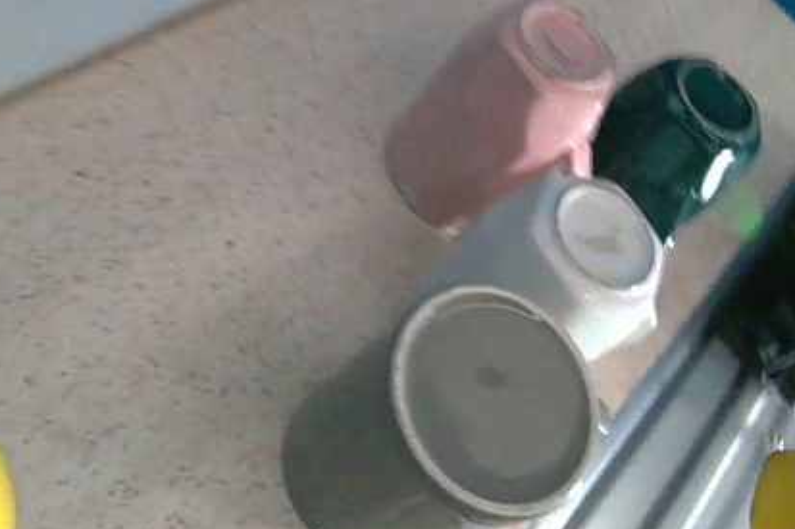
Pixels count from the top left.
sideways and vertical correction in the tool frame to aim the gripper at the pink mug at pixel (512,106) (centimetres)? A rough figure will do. Right by 6 centimeters / down by 4 centimeters.
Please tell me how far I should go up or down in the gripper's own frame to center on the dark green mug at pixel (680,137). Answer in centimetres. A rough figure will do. Down by 5 centimeters.
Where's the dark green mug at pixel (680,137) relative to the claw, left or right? Right.
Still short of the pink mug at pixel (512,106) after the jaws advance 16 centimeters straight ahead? Yes.
